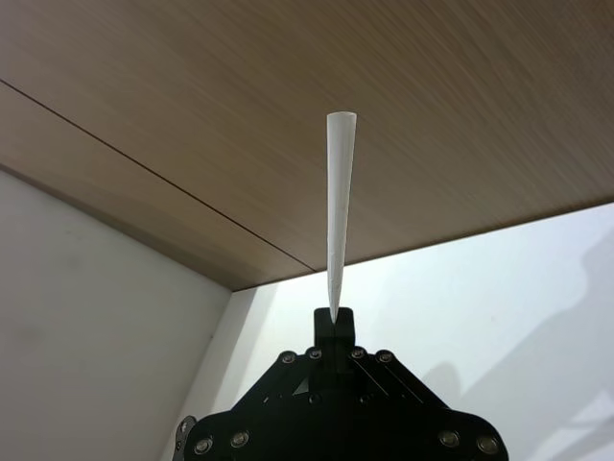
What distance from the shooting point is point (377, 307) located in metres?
0.50

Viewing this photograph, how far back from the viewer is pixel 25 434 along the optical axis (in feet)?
2.25

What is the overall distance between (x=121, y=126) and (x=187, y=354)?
1.938 ft

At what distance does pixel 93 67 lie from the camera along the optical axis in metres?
0.38

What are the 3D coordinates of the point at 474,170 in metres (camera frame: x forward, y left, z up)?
(0.346, -0.153, 0.056)

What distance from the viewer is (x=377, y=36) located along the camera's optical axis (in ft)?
0.87

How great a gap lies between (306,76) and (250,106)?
0.242ft

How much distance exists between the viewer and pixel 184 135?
0.43 m

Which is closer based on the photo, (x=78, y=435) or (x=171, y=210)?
(x=171, y=210)

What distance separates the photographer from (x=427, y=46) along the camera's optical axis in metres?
0.26

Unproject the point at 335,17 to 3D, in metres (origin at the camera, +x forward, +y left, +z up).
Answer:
(0.262, -0.019, 0.149)

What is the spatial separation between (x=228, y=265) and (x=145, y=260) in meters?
0.20

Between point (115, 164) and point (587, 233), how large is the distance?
0.58 meters

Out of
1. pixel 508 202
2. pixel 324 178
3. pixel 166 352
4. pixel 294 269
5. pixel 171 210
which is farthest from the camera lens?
pixel 166 352

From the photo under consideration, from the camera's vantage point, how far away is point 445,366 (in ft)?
1.21

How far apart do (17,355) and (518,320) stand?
2.690 feet

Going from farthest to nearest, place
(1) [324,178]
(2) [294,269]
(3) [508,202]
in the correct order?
1. (2) [294,269]
2. (1) [324,178]
3. (3) [508,202]

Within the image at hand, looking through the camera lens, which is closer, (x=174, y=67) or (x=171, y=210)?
(x=174, y=67)

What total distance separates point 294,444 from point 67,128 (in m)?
0.54

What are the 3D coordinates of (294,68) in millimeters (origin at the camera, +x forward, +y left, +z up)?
(310, 12, 134)

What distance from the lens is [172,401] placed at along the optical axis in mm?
841

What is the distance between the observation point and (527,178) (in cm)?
33.4

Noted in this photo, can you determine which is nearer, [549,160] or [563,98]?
[563,98]
